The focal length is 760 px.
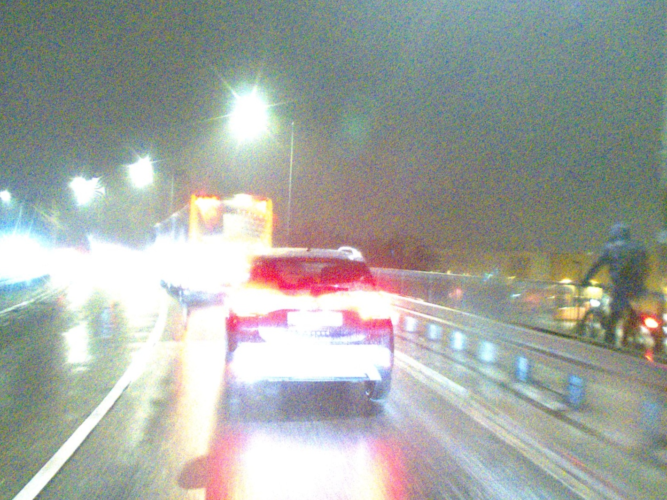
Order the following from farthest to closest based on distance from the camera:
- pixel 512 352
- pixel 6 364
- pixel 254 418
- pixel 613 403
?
pixel 6 364, pixel 512 352, pixel 613 403, pixel 254 418

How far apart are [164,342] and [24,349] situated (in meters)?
2.30

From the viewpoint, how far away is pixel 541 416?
7154 millimetres

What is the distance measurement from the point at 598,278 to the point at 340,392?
4788 millimetres

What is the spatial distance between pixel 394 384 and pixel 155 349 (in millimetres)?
6240

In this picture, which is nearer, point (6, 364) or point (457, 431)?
point (457, 431)

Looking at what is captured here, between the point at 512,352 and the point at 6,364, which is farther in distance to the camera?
the point at 6,364

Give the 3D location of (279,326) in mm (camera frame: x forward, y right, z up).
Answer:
(6873, -491, -656)

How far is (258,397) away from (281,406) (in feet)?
0.73

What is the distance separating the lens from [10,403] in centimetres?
782

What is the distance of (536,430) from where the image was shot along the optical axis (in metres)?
6.72

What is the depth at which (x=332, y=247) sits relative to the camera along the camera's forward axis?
7.18 m

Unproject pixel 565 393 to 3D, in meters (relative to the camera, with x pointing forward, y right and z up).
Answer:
(8.05, 2.43, -1.43)

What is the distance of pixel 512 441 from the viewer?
6507 millimetres

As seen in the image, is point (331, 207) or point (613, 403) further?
point (613, 403)

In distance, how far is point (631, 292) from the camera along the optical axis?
9.62m

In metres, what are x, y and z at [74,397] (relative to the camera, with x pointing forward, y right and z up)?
(7.99, -2.77, -1.50)

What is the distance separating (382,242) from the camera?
7.08m

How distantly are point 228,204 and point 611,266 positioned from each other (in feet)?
45.4

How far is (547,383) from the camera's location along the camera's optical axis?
28.9ft

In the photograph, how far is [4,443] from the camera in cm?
605

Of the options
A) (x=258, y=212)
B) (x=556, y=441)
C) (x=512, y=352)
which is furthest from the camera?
(x=258, y=212)

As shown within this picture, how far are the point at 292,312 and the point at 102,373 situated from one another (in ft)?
12.4
